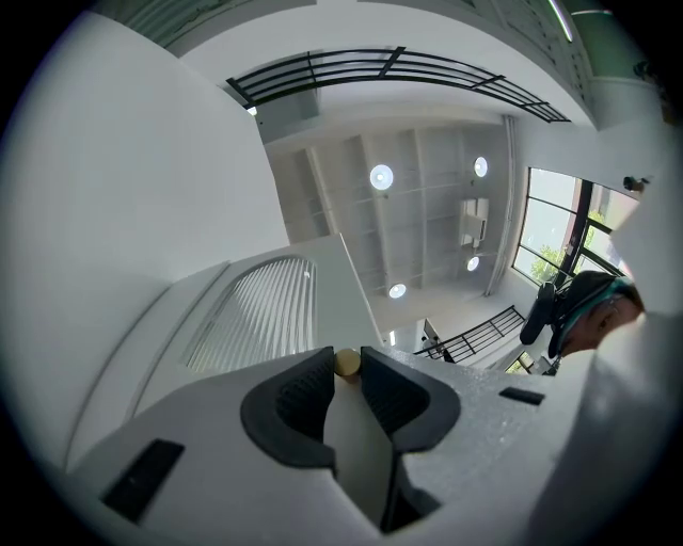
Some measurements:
Q1. Looking at this photo, what's the depth of the small brass knob @ column 349, row 363?
A) 10 cm
B) 7 cm
C) 3 cm
D) 5 cm
A1. A

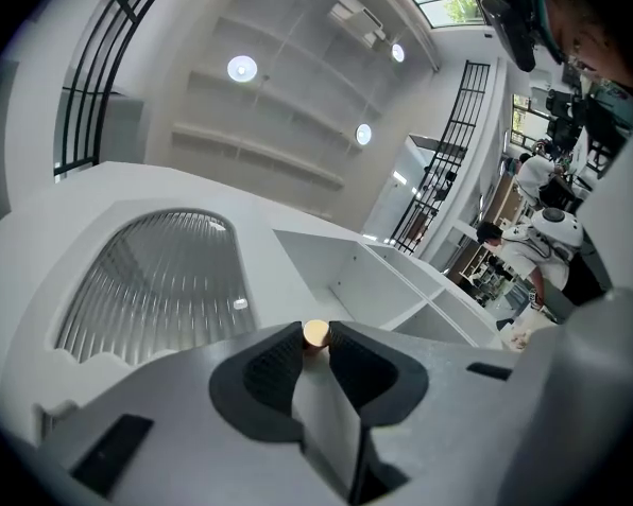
Q2. Looking at this photo, what's the depth of pixel column 422, row 308?
A) 36 cm
B) 21 cm
A2. A

